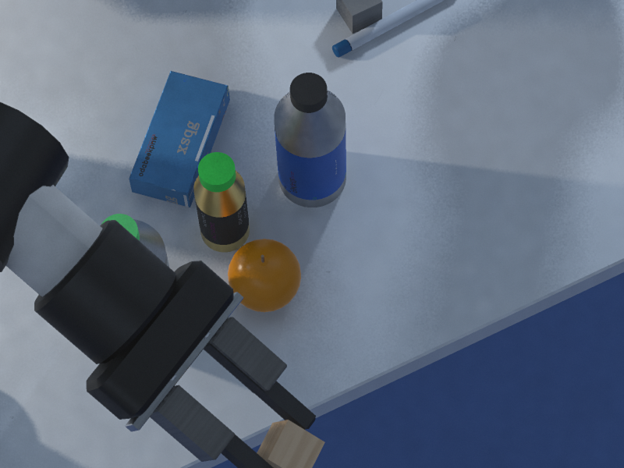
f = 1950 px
At what distance from the camera does the box at (179,138) appear? Use a full sentence. The distance between the camera and the box at (179,138) comes out to 1.69m.
Is the separation between the cube at (289,446) and the camera under 0.5m? Yes or no? No.
What's the depth to the bottle at (310,143)? Use a full sentence. The bottle at (310,143) has a depth from the camera of 1.59m.
